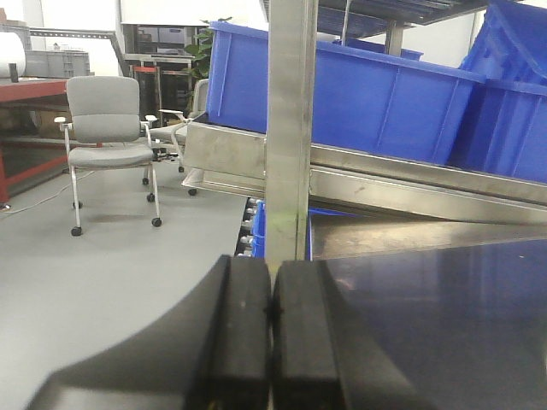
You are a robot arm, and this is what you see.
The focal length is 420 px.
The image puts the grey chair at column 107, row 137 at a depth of 2774 mm.
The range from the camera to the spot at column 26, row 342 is 1563 mm.
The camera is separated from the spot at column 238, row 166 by 656 mm.
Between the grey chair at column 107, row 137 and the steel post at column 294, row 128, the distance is 2448 mm.
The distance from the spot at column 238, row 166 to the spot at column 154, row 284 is 1545 mm.
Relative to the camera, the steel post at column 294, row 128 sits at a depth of 585 mm.
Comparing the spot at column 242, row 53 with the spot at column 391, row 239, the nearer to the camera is the spot at column 391, row 239.
